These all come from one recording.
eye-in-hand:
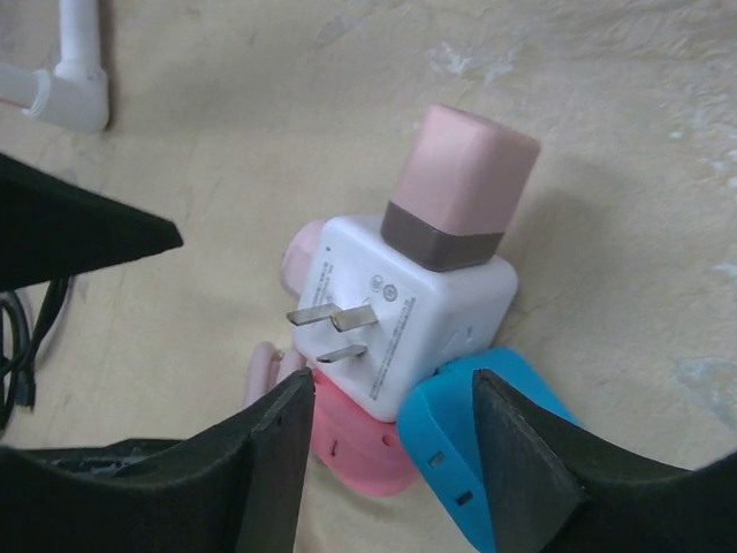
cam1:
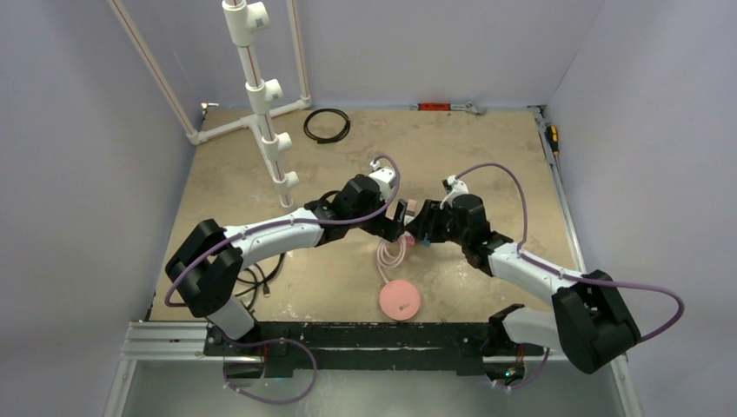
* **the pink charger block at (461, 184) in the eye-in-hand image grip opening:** 3.8 cm
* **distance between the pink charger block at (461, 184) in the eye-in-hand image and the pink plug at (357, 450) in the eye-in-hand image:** 9.0 cm
